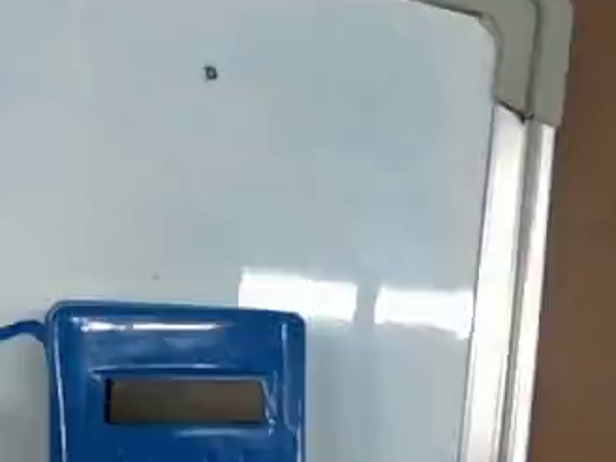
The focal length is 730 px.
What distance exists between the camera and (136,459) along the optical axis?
5.10 inches

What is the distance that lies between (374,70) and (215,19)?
4.3cm

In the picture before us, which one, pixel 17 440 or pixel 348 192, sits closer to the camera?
pixel 17 440

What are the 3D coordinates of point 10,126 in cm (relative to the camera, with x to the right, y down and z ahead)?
(-7.2, -2.5, 17.1)

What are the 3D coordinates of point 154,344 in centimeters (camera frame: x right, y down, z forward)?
(-2.9, 2.1, 13.3)

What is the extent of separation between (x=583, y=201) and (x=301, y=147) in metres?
0.086

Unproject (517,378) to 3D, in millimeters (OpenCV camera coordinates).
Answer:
(52, 37, 186)

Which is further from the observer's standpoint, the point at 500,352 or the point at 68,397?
the point at 500,352

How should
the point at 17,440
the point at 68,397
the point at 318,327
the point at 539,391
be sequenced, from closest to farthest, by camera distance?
the point at 68,397, the point at 17,440, the point at 318,327, the point at 539,391

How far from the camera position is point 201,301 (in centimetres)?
17.4

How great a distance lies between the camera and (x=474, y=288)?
0.191 m

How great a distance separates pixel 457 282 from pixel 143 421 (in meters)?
0.093

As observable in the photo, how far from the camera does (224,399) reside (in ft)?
0.443

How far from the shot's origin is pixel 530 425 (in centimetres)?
19.9

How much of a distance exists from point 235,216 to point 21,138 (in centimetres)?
5.5

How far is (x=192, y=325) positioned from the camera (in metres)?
0.136

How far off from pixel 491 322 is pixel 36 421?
115mm

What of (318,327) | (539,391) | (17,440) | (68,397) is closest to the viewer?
(68,397)

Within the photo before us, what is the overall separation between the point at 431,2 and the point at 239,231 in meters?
0.082

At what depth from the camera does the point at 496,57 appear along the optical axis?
8.05 inches

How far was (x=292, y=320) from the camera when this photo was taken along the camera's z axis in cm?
14.2

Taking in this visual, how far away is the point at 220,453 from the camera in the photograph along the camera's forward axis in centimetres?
13.3
